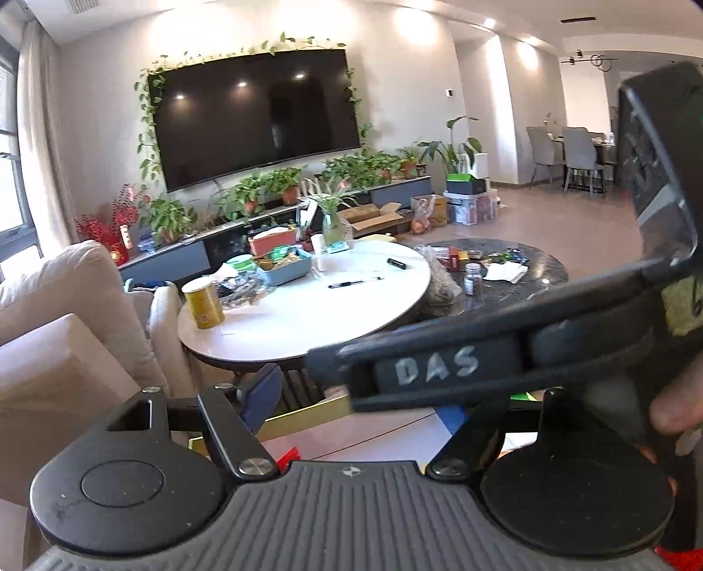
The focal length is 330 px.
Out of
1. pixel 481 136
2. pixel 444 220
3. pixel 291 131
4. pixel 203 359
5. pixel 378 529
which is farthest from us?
pixel 481 136

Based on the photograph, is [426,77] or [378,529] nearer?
[378,529]

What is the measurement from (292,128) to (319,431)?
243.5 centimetres

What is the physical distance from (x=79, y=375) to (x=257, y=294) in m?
0.682

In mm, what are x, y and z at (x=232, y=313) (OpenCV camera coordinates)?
(-319, 48, 846)

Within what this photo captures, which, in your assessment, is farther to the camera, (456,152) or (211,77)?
(456,152)

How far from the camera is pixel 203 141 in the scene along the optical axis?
6.412ft

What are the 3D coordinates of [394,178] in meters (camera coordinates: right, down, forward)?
(0.362, -0.974, 2.613)

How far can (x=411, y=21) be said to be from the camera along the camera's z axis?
7.792ft

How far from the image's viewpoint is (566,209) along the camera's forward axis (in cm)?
288.4

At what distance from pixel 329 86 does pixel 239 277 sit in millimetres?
2045

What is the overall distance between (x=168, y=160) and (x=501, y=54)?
12.915ft

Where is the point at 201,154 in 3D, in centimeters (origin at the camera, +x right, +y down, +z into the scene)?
(-104.1, -98.0, 198.0)

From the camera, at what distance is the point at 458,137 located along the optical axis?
9.515 ft

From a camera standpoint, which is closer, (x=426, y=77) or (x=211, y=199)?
(x=211, y=199)

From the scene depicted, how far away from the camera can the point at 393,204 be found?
242.5 centimetres

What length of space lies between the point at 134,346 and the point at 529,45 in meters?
5.377

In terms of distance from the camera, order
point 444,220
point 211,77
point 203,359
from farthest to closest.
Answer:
point 444,220, point 211,77, point 203,359

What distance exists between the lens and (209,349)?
27.52 inches

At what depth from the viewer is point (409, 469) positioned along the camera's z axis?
0.200 ft

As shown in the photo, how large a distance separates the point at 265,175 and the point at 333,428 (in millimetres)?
2255

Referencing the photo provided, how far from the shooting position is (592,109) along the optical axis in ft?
11.219

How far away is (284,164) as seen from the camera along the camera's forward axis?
7.601 ft
